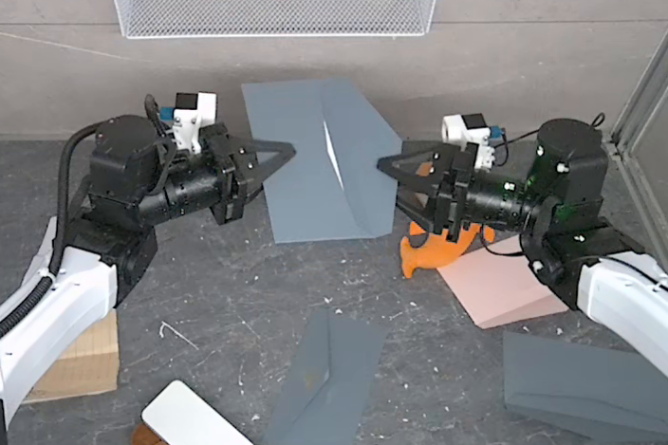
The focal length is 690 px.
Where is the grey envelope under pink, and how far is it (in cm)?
(318, 415), 90.6 cm
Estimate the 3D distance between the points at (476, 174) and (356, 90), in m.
0.173
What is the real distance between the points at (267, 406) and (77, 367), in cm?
26.4
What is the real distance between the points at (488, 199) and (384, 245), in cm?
38.9
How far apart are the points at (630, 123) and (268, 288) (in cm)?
72.1
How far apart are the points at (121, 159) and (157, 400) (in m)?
0.385
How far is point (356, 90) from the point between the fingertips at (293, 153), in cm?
11.8
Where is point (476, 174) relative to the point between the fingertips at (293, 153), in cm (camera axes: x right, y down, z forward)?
19.2, 2.4, -3.1
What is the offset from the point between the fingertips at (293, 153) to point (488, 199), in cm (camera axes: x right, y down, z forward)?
19.9, 5.1, -4.7
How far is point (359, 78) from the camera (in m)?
1.172
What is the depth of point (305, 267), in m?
1.062
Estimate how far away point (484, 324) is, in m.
0.990
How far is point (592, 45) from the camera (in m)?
1.131
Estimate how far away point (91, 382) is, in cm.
91.2
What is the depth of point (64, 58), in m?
1.129
